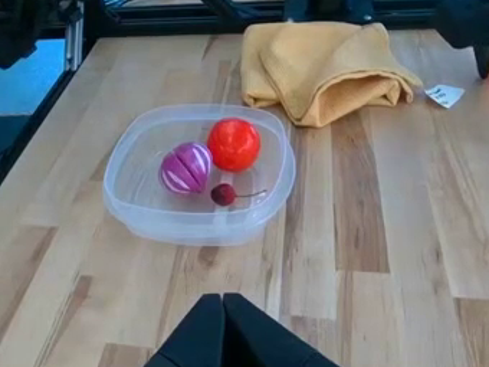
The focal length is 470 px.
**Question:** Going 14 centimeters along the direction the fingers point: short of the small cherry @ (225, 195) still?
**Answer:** Yes.

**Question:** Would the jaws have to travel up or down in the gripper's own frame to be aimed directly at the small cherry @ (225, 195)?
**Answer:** The gripper should go down.

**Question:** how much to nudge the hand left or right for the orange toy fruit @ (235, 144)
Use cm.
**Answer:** Something like 4.2 centimeters to the right.

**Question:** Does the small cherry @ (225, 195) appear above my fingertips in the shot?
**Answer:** Yes.

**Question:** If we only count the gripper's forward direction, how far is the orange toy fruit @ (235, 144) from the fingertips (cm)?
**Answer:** Close to 36.3 centimeters.

